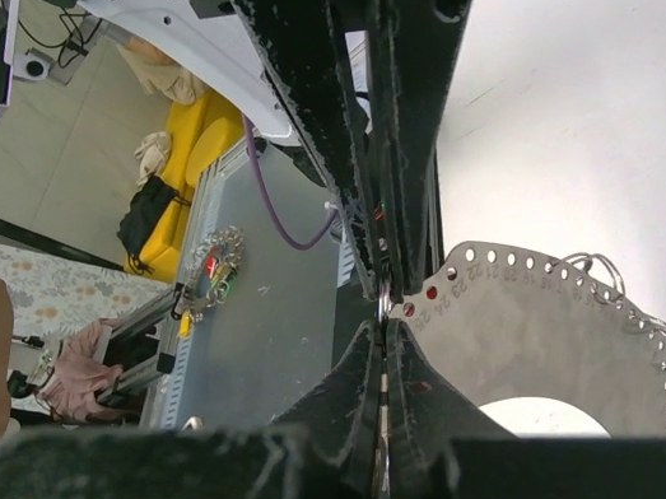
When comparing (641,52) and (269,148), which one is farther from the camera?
(269,148)

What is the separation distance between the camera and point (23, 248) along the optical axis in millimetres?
2494

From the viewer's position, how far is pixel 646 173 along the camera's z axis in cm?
38.2

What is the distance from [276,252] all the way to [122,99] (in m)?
2.572

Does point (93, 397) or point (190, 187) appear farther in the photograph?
point (190, 187)

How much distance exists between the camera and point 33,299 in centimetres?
238.8

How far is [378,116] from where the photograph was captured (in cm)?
12.1

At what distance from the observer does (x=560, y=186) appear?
0.439 metres

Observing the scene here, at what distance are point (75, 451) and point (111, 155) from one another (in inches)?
121.75

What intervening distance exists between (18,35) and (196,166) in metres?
1.811

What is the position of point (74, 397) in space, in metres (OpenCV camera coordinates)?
(-0.458, 0.266, 1.023)

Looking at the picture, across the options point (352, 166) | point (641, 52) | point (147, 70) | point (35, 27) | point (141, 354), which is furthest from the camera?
point (147, 70)

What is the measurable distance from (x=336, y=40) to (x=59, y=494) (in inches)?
3.83

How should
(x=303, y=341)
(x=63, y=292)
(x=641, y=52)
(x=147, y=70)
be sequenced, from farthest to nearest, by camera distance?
(x=147, y=70) → (x=63, y=292) → (x=303, y=341) → (x=641, y=52)

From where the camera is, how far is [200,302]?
2.847 feet

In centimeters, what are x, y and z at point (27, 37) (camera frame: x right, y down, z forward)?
(-43.5, -30.4, 84.2)

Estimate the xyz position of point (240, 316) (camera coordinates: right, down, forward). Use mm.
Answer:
(-125, 92, 768)

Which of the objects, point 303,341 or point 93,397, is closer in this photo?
point 303,341

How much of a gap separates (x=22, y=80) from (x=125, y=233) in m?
1.936

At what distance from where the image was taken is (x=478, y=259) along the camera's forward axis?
178mm

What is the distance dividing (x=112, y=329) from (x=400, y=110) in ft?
3.459

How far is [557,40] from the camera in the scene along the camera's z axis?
513mm

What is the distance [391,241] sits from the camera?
139 mm
